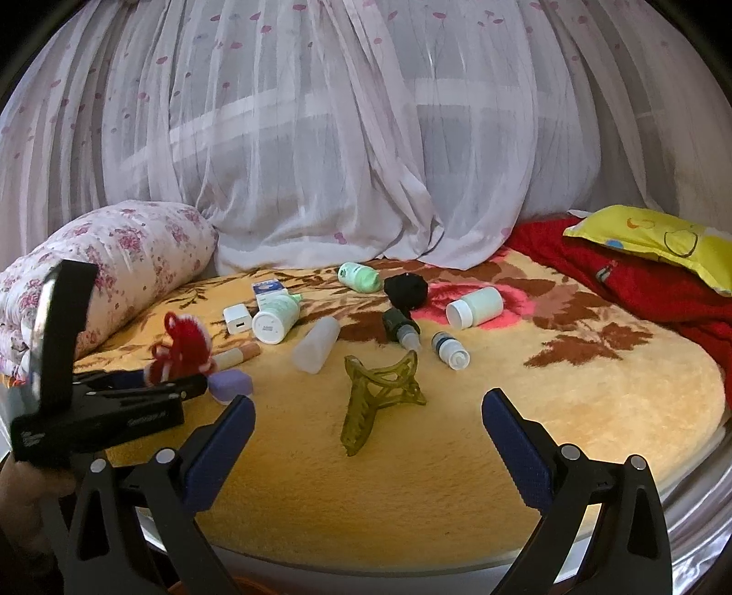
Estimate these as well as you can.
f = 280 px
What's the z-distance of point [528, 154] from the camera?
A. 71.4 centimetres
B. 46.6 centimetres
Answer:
B
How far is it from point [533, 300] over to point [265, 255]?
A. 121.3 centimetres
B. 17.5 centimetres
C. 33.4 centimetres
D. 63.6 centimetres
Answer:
D
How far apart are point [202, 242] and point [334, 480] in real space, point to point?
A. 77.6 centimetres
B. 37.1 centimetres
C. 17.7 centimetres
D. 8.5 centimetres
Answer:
A
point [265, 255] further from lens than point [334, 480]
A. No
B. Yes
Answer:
B
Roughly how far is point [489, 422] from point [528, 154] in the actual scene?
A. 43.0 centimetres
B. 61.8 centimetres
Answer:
B
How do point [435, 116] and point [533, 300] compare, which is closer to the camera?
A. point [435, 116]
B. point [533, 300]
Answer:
B
